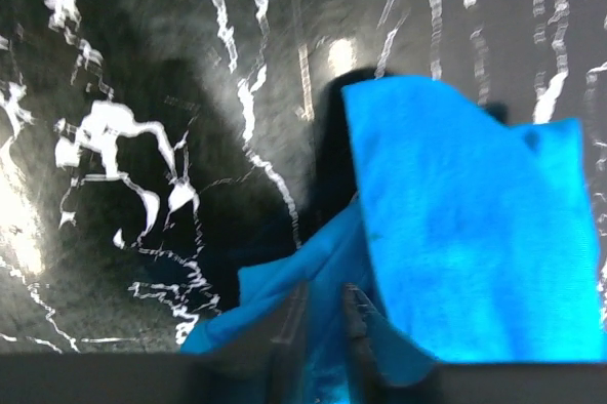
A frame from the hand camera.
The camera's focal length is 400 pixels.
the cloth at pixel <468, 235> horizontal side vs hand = Right.
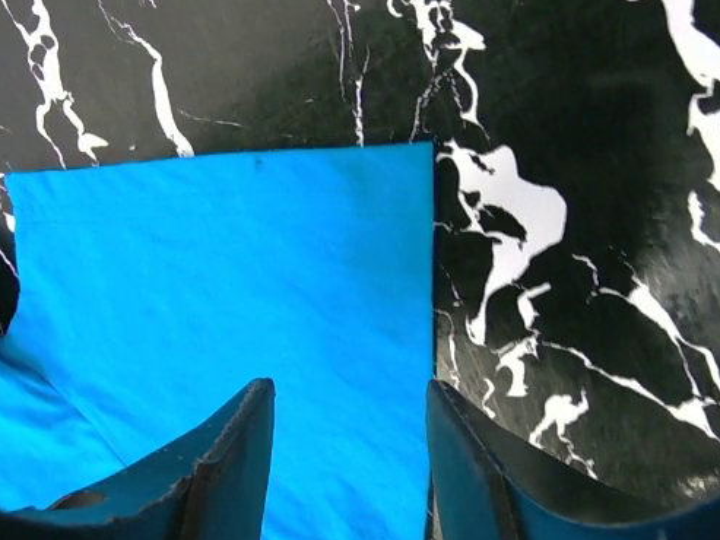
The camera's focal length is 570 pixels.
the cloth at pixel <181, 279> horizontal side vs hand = Left.
